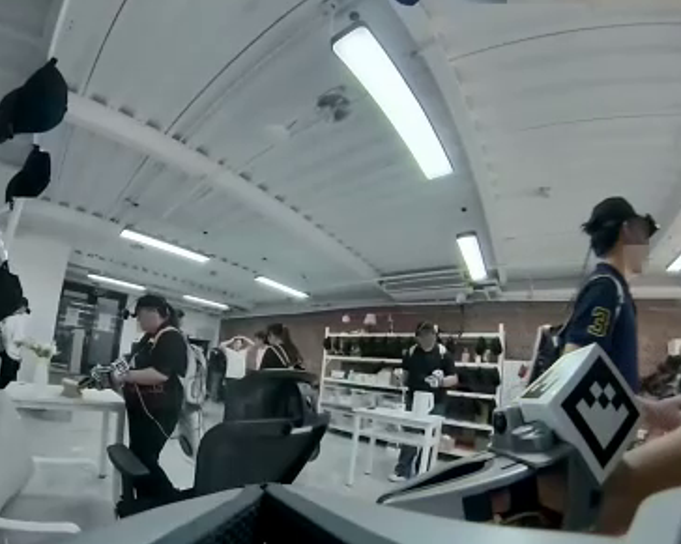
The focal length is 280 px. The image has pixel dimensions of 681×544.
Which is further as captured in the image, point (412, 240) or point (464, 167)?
point (412, 240)

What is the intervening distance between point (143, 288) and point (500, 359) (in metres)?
5.804

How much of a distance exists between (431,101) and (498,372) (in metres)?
3.356

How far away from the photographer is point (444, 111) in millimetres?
2014

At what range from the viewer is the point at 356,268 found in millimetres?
4320

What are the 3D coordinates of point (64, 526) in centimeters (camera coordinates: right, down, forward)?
(-69.1, 64.9, 30.5)

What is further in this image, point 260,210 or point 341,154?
point 260,210

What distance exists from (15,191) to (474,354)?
4.738 meters

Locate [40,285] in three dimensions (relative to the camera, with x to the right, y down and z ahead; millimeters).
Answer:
(-4431, -88, 2780)

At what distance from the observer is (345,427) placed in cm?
438.9

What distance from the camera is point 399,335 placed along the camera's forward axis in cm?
464.6

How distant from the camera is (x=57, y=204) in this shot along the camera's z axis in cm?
256.8

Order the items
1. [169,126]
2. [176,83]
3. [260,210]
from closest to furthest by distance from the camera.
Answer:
1. [176,83]
2. [169,126]
3. [260,210]

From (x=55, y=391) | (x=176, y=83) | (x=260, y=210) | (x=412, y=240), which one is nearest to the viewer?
(x=55, y=391)

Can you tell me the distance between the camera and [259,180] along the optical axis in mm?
2777

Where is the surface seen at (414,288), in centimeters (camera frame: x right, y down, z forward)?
(119.3, 24.9, 472.3)

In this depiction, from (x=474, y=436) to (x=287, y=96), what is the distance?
14.984 feet

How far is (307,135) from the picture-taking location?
2.278 meters

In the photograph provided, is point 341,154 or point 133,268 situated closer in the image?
point 341,154

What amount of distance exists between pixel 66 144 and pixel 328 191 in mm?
2600

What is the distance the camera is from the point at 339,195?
9.973ft

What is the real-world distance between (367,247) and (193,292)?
3.052 metres

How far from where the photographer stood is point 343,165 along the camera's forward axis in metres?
2.620
